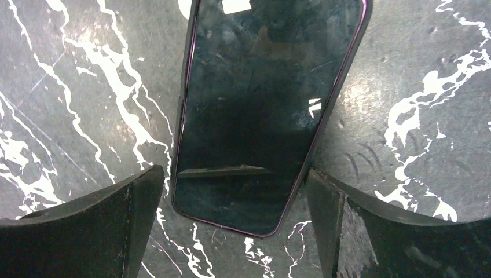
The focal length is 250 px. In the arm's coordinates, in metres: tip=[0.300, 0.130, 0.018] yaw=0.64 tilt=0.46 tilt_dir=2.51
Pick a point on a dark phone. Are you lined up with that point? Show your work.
Dark phone: at (271, 48)
Going straight down, the gripper lands at: (233, 170)
Error right in the picture ≈ 0.020 m
Error up in the picture ≈ 0.069 m
Picture right, in the arm's axes = (cos(yaw), sin(yaw)) = (cos(0.64), sin(0.64)) = (0.802, 0.597)
Picture up, in the arm's axes = (-sin(yaw), cos(yaw)) = (-0.597, 0.802)
Move = error right · picture right + error up · picture up = 0.020 · (0.802, 0.597) + 0.069 · (-0.597, 0.802) = (-0.025, 0.067) m
Goal = tip + move = (0.300, 0.130) + (-0.025, 0.067) = (0.275, 0.197) m
Length of the move = √((-0.025)² + 0.067²) = 0.072 m
Lined up (within 0.02 m)? 0.072 ≥ 0.02, so no
